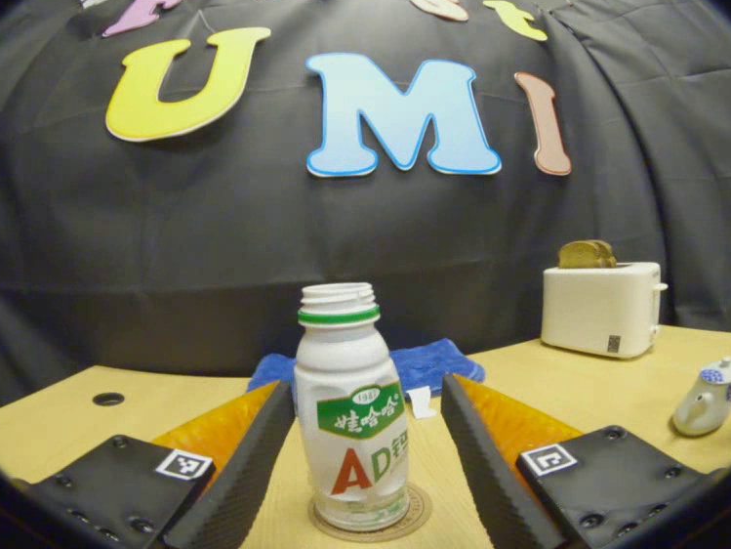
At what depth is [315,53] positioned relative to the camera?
1.544 feet

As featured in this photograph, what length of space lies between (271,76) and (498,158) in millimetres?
490

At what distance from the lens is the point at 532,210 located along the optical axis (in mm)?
580

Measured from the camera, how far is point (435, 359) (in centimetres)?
47.9

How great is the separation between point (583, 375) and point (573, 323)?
0.441 feet

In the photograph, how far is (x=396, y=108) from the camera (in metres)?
0.508

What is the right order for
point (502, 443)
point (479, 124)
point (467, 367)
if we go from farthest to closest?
point (479, 124), point (467, 367), point (502, 443)

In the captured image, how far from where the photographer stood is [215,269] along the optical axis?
1.575 feet

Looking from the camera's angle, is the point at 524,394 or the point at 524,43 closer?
the point at 524,394

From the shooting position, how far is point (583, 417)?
0.251 meters

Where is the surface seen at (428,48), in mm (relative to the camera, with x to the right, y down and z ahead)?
(147, -570, 513)

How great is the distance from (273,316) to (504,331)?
45.2cm

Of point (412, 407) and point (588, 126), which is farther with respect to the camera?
point (588, 126)

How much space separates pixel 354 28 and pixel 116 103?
0.555 metres

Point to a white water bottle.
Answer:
[349,440]

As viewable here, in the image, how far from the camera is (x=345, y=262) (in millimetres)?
518

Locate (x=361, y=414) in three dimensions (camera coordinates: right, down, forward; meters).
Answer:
(-0.001, 0.069, 0.122)

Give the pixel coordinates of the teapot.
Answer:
(699, 399)

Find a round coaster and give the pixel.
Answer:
[408, 518]

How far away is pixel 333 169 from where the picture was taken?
498 mm
